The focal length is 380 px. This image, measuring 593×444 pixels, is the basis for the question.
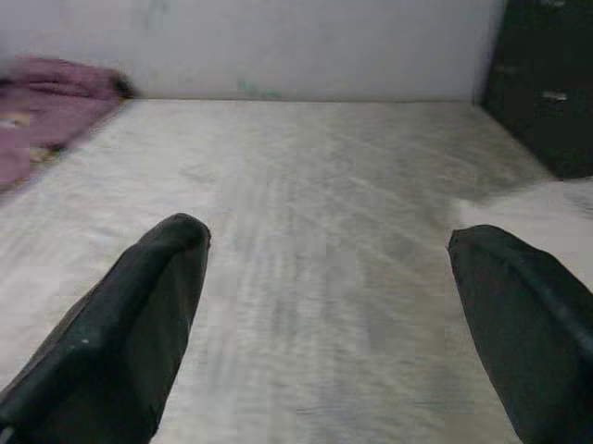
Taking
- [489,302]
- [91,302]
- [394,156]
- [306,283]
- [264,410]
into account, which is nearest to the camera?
[91,302]

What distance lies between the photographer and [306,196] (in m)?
0.86

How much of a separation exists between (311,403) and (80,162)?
2.917 feet

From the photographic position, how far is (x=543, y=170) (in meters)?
0.94

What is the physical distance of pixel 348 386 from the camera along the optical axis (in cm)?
48.9

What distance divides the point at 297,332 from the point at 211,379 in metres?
0.14

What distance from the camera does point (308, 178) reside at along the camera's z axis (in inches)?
36.32

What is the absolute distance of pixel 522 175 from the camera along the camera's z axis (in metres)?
0.93

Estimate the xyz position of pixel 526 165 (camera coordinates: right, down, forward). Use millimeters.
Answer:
(594, -134, 967)

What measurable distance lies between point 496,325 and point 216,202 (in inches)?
31.15

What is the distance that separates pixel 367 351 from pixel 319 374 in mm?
78

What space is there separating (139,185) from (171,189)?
8.5 cm

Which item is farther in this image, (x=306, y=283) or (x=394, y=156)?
(x=394, y=156)

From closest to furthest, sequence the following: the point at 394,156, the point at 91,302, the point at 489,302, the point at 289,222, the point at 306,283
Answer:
the point at 91,302
the point at 489,302
the point at 306,283
the point at 289,222
the point at 394,156

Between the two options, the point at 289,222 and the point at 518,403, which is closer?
the point at 518,403

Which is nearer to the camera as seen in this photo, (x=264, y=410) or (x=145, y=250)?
(x=145, y=250)

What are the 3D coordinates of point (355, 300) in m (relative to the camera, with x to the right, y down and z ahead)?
(0.095, 0.135, 0.609)

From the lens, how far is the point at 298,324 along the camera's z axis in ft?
1.87

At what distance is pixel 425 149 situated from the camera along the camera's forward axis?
104.7 centimetres

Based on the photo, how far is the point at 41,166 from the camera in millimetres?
974

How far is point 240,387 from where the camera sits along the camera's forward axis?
48.8 centimetres

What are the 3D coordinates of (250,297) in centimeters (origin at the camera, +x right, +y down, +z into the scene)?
(-7.6, 13.2, 61.4)

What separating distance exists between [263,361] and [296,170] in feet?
1.77
